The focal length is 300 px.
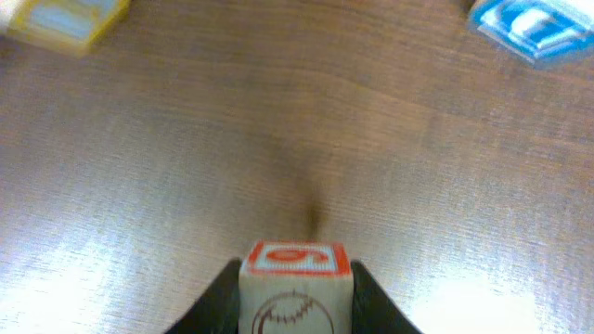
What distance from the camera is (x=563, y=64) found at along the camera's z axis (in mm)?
103

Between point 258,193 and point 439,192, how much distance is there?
6.9 centimetres

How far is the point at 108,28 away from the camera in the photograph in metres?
0.12

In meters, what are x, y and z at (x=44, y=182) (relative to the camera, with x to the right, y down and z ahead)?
(-0.107, 0.007, 0.128)

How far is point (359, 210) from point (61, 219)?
0.13 m

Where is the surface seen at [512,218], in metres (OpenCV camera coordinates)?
(0.081, 0.020, 0.111)

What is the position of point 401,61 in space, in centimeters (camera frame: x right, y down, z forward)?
(3.9, -3.8, 10.8)

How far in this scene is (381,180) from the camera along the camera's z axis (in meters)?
0.11

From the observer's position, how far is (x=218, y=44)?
0.375 ft

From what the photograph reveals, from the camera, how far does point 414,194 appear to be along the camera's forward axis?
113 mm

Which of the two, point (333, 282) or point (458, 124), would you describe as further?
point (458, 124)

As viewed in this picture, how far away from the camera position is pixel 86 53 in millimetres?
120

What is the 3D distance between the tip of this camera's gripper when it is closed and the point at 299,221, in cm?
2.7

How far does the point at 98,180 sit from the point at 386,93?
0.397 feet

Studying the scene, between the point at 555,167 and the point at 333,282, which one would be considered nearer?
the point at 333,282

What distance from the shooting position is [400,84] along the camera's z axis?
0.359 feet

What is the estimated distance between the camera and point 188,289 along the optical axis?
12.7 cm

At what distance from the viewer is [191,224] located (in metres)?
0.12

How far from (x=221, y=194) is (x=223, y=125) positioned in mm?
27

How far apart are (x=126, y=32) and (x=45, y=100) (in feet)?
0.15

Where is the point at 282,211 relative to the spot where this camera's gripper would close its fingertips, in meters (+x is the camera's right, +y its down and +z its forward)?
(-0.004, -0.017, 0.024)

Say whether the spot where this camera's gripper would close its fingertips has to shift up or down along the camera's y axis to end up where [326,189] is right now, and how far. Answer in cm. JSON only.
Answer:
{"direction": "up", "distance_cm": 2.6}

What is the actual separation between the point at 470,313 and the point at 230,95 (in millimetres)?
126

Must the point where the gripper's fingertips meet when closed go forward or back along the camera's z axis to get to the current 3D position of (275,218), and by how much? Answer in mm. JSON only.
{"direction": "forward", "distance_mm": 25}

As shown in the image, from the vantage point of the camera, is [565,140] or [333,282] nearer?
[333,282]
